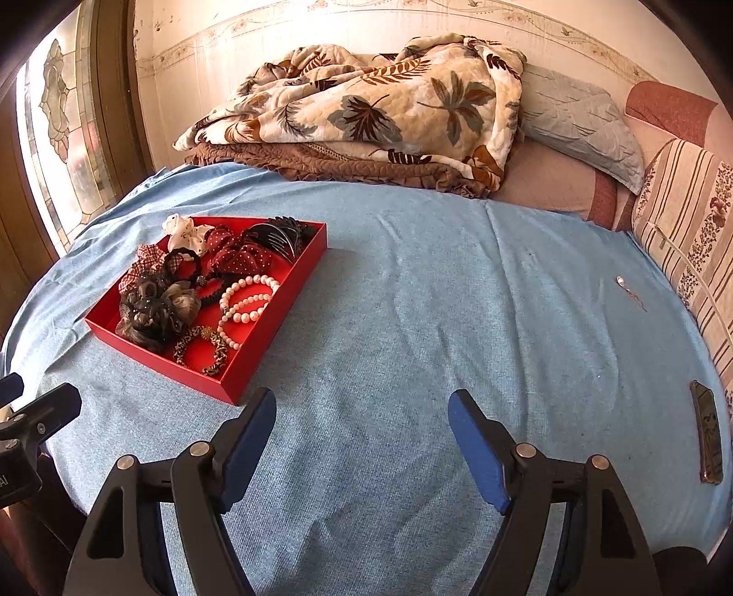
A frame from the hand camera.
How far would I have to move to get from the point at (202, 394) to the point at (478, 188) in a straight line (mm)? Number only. 577
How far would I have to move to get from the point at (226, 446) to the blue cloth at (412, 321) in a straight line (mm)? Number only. 220
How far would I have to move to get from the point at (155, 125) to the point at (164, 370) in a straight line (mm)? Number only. 1300
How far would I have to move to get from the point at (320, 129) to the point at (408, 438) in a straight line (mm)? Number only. 542
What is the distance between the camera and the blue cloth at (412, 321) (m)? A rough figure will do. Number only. 0.27
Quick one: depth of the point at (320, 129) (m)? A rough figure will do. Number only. 0.46
